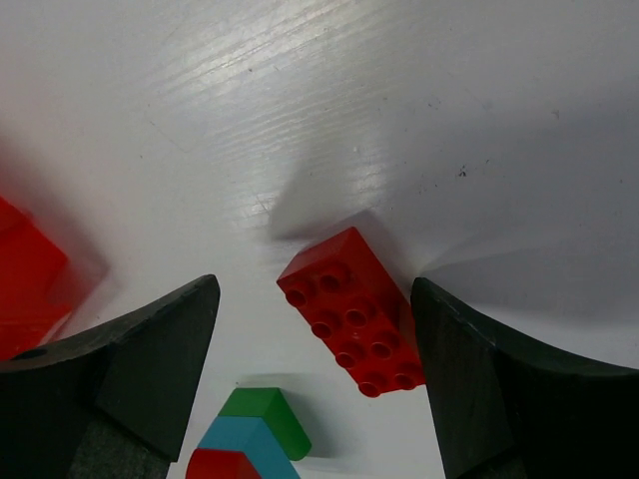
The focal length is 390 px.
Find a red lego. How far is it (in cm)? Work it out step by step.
Location: (335, 281)
Opposite edges: (310, 247), (409, 389)
Span in the image = √((409 - 310)² + (389 - 247)²) = 173 px
Real span ≈ 6.6 cm
Depth = focal length × real span / span in the image = 390 × 6.6 / 173 = 14.9 cm
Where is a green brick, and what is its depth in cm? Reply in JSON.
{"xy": [265, 403], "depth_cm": 20.3}
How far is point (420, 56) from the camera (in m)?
0.110
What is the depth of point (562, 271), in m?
0.126
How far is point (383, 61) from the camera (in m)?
0.113
